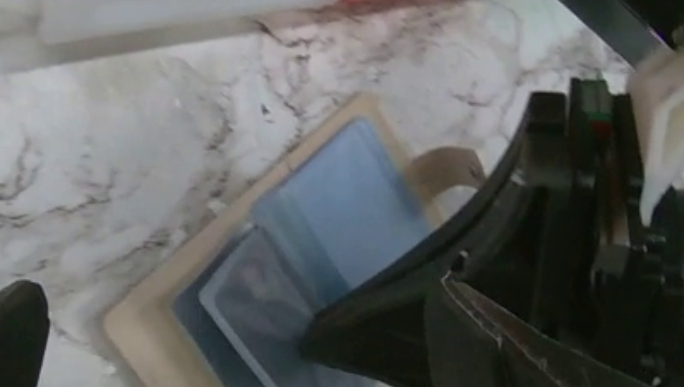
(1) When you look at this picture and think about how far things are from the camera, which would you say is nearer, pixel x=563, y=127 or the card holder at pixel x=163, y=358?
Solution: Pixel x=563, y=127
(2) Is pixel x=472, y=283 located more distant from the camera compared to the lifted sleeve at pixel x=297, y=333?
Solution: No
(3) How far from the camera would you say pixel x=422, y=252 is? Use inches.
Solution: 9.8 in
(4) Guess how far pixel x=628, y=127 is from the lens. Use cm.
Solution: 20.1 cm
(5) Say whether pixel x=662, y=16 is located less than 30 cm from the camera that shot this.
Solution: Yes
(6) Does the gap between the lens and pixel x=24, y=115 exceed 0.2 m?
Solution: Yes
